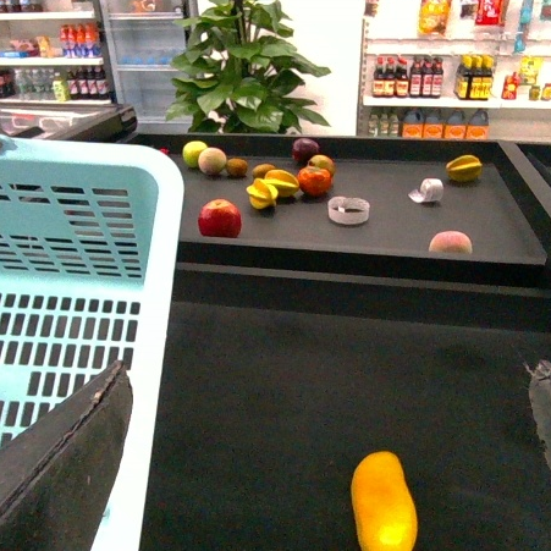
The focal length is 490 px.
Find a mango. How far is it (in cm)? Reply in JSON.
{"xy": [384, 502], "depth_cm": 48.9}
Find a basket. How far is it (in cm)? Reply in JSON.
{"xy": [12, 209], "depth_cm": 38.5}
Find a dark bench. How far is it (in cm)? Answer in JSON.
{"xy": [292, 392], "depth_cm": 68.7}
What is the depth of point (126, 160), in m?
0.341
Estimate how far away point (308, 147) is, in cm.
146.2
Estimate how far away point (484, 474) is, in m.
0.571
